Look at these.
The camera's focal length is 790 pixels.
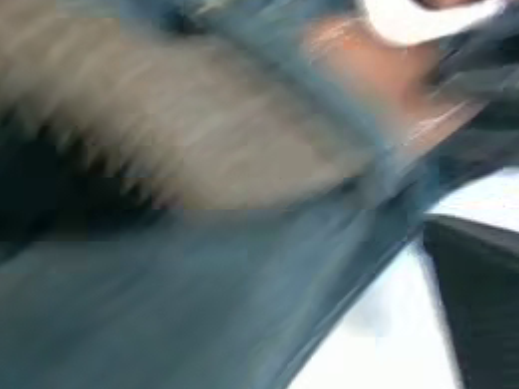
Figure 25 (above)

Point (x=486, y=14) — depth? 0.170 meters.
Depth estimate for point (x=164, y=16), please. 0.127 meters.
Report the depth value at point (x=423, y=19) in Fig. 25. 0.166 meters.
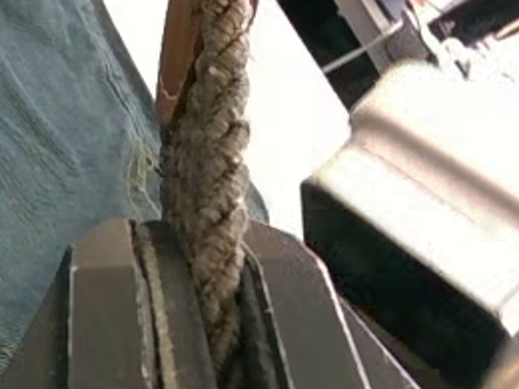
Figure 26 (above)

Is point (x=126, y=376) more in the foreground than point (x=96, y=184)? Yes.
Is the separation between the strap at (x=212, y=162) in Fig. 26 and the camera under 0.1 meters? Yes.
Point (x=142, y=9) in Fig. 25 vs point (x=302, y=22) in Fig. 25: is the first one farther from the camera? No.
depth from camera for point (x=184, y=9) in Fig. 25 0.131 meters.
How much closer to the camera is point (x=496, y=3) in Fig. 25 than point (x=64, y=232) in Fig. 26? 0.070 meters.
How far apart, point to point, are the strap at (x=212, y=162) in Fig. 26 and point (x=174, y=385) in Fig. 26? 0.022 meters.
